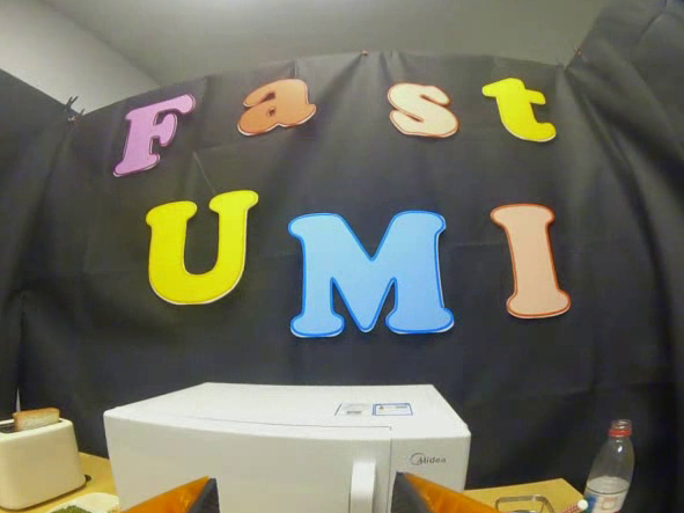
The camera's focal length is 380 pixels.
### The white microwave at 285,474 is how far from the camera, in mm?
269mm

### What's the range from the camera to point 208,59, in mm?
2026mm

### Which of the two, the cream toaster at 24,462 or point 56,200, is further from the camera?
Point 56,200

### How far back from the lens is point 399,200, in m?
0.804m

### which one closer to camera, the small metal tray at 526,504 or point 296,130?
The small metal tray at 526,504

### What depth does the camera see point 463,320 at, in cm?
69.8cm

